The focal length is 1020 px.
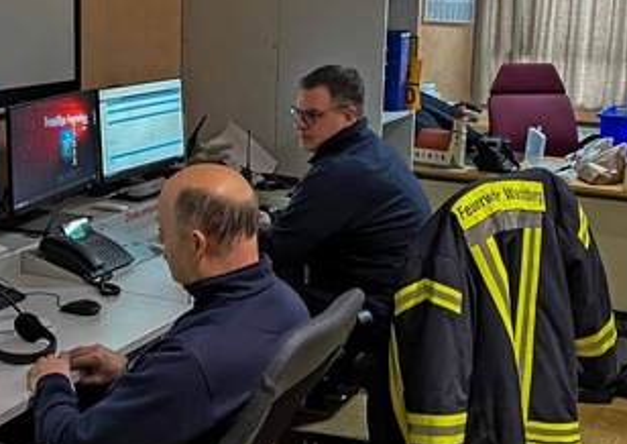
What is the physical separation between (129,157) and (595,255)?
1642 mm

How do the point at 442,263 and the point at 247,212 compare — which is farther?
the point at 442,263

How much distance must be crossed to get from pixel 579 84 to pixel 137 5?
2881mm

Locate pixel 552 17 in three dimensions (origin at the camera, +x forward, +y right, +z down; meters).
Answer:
(5.84, 1.36, -1.17)

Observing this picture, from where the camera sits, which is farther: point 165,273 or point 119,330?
point 165,273

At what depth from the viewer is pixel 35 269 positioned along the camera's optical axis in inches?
113

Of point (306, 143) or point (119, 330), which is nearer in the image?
point (119, 330)

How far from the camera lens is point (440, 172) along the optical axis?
4.41 metres

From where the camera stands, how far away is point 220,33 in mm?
4360

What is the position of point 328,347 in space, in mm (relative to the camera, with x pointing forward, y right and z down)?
(1937, 26, 231)

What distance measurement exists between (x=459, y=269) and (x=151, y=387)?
1042 mm

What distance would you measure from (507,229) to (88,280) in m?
1.14

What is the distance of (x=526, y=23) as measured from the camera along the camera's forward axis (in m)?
5.91

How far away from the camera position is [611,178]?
13.3 feet

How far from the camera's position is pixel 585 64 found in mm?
5849

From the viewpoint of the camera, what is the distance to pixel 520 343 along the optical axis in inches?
109

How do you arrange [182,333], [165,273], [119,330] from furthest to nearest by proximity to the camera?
[165,273] > [119,330] > [182,333]

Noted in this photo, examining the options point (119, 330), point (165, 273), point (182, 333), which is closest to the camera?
point (182, 333)

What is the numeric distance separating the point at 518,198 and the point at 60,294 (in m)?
1.25

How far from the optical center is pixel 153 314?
263cm

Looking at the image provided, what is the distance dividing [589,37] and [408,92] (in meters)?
1.92

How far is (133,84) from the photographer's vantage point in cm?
375

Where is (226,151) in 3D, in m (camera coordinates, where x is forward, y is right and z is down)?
(4.28, -0.37, -0.30)
